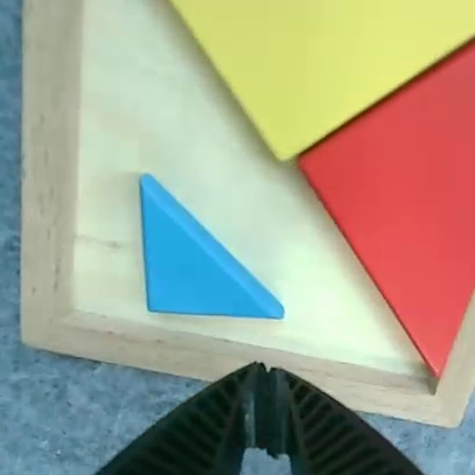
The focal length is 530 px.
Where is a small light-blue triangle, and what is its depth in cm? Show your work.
Position in the image: (193, 277)
Edges: (150, 309), (217, 241)
Span in pixels = sqrt((217 - 150)^2 + (309 - 241)^2) = 95 px
Real span ≈ 2.6 cm
Distance from the camera = focal length * real span / span in pixels = 530 * 2.6 / 95 = 14.5 cm
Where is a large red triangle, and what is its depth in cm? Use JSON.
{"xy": [413, 180], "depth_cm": 12.1}
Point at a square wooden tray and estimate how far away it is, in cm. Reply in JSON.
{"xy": [118, 76], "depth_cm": 12.0}
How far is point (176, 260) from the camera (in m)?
0.133
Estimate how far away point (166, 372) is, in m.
0.154
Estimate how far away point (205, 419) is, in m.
0.100
